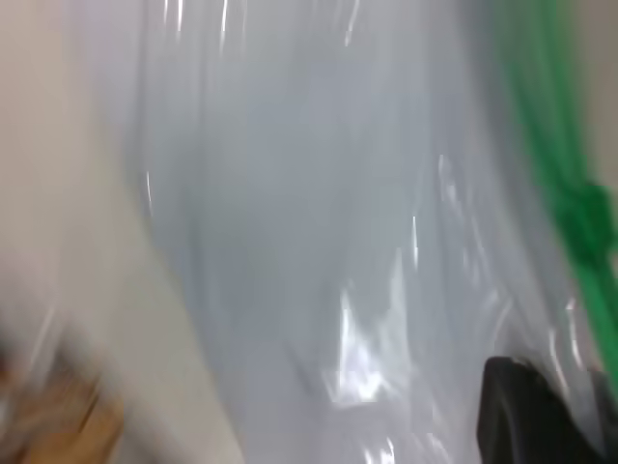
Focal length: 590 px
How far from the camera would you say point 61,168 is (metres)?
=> 0.370 m
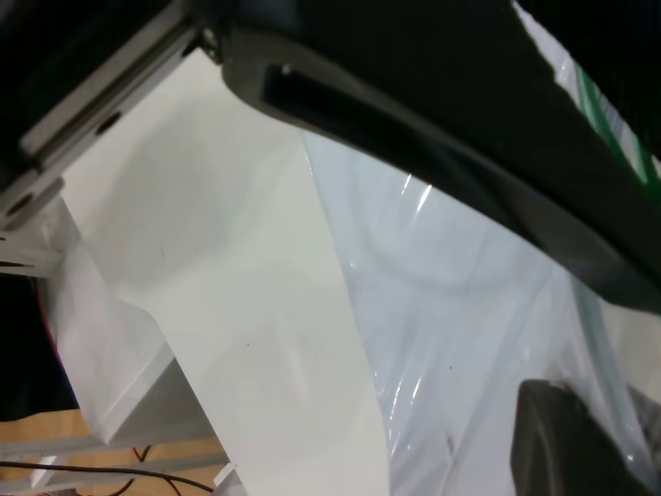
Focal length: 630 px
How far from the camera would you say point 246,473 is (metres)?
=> 0.380 m
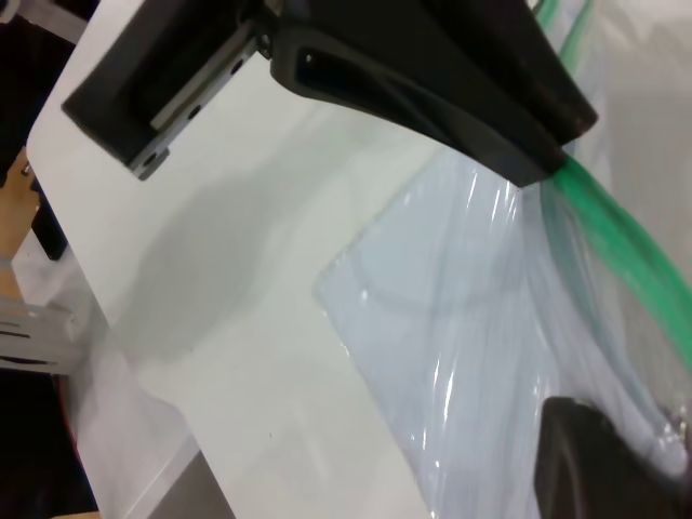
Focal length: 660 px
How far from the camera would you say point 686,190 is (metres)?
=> 0.299 m
